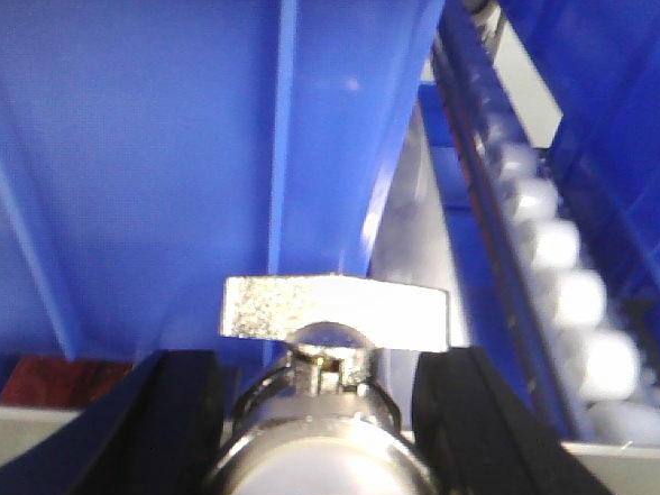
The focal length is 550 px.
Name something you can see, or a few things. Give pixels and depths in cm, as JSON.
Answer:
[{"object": "blue crate wall", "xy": [164, 149], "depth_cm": 15.5}]

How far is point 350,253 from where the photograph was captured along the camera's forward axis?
18.1cm

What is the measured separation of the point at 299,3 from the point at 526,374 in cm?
21.6

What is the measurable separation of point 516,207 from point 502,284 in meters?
0.05

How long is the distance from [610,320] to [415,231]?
0.11 metres

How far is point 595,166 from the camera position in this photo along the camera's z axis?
36.5 centimetres

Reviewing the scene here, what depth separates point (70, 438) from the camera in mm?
76

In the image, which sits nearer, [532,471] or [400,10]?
[532,471]

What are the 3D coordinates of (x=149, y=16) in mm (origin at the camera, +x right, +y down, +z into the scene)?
(-42, -54, 127)

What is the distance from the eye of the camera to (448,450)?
0.264 ft

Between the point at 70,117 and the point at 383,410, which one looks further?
the point at 70,117

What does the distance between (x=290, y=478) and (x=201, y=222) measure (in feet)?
0.37

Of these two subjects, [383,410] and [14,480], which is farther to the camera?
[383,410]

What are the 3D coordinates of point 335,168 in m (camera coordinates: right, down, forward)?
(0.002, -0.023, 0.161)

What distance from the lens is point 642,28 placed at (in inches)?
12.37

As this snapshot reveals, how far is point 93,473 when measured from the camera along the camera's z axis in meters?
0.07

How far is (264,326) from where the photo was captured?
98 millimetres

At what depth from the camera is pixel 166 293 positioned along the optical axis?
0.20 metres
